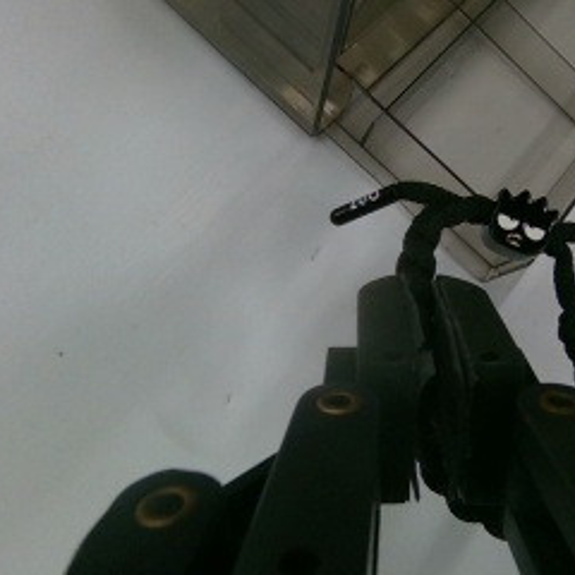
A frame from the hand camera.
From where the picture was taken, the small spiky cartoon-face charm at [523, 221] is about 11 centimeters away.
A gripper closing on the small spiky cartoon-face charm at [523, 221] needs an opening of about 1 centimeter.
